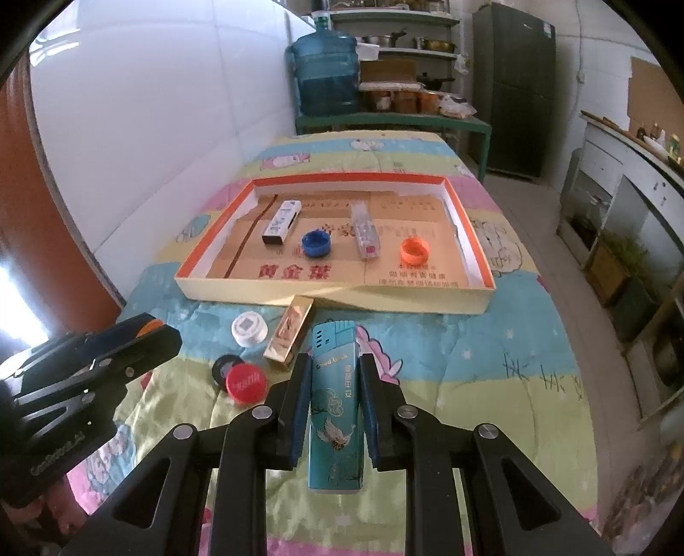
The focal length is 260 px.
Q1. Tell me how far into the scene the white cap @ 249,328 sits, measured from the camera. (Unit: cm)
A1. 20.6 cm

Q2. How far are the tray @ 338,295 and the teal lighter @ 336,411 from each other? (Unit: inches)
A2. 4.6 in

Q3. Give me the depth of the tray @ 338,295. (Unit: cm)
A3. 21.2 cm

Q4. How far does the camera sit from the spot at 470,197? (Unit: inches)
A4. 14.0 in

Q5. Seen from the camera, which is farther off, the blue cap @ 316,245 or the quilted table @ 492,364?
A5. the blue cap

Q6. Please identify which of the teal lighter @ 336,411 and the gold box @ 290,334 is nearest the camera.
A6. the teal lighter

